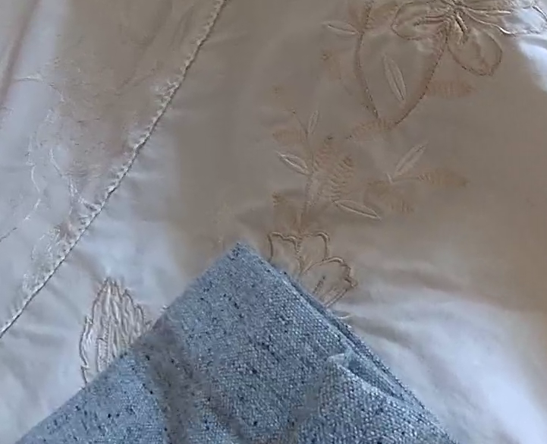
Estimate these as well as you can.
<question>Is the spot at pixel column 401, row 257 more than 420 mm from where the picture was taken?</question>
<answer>nope</answer>
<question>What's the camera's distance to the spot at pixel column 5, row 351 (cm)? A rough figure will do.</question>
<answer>26 cm</answer>
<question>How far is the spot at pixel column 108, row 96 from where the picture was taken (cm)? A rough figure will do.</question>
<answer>35 cm</answer>
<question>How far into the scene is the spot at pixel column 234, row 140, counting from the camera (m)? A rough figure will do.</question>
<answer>0.26 m</answer>
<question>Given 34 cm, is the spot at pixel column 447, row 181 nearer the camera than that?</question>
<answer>yep</answer>
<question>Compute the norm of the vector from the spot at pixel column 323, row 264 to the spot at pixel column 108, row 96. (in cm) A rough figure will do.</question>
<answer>21 cm</answer>
